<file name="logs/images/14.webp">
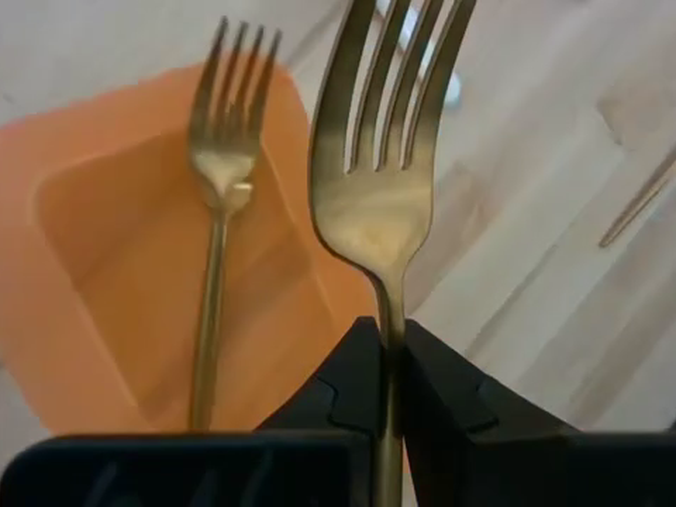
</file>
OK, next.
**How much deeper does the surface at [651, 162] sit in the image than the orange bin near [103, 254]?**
87 millimetres

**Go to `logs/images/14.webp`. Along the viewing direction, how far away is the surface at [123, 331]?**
221 millimetres

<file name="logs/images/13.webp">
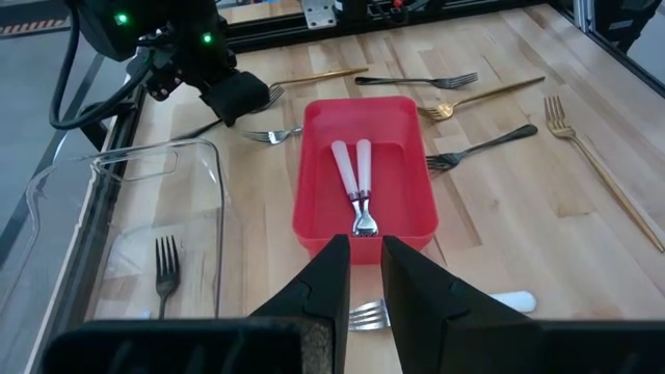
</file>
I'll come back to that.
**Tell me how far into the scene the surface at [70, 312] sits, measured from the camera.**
318 millimetres

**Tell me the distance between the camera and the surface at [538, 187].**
378 millimetres

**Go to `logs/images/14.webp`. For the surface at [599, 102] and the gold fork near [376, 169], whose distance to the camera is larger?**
the surface at [599, 102]

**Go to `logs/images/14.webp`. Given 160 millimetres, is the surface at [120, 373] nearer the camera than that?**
no

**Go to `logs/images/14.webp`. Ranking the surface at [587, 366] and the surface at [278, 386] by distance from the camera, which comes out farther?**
the surface at [587, 366]

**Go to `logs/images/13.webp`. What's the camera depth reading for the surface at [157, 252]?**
356 millimetres

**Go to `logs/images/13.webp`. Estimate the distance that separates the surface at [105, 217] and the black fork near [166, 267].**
114 millimetres

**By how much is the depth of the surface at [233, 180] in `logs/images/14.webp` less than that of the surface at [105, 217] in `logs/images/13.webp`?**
211 millimetres

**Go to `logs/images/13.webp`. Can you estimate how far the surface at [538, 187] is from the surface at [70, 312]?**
501 millimetres

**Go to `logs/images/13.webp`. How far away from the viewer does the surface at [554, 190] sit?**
373 millimetres

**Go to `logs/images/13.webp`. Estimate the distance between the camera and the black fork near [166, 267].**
346 millimetres

